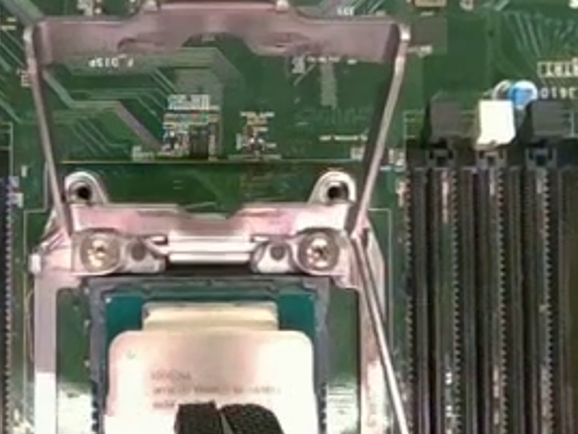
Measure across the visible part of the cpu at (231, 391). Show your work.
Physical span: about 4.3 cm
Endpoints: (107, 398), (315, 387)
Span in pixels = sqrt((315 - 107)^2 + (398 - 387)^2) = 208 px
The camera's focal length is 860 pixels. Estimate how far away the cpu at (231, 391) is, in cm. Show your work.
Distance = focal length * physical span / span in pixels = 860 * 4.3 / 208 = 17.8 cm
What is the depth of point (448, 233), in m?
0.184
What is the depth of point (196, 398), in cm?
17.6
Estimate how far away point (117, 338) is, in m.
0.178
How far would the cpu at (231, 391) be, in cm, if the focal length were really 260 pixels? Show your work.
Distance = focal length * physical span / span in pixels = 260 * 4.3 / 208 = 5.4 cm
